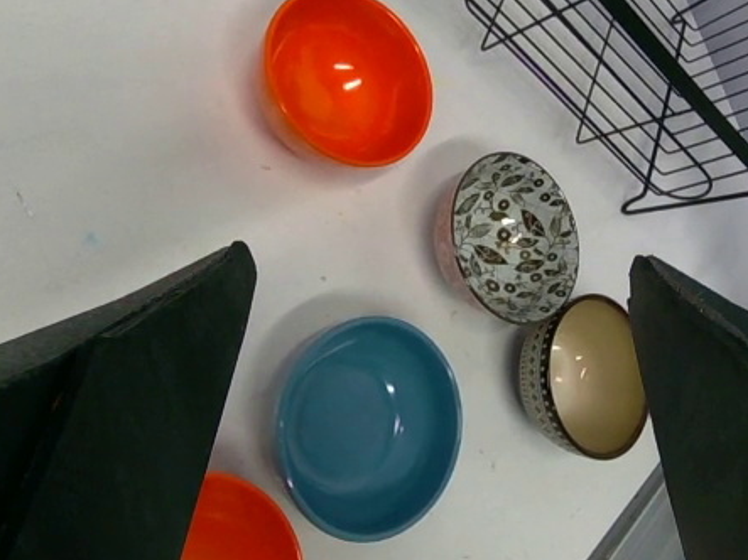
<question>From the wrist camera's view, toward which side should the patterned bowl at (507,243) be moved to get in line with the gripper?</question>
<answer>left</answer>
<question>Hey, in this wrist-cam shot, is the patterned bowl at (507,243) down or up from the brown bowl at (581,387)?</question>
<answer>up</answer>
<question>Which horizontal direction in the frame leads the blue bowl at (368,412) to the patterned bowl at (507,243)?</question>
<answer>right</answer>
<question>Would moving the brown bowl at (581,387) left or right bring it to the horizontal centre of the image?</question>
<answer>left</answer>
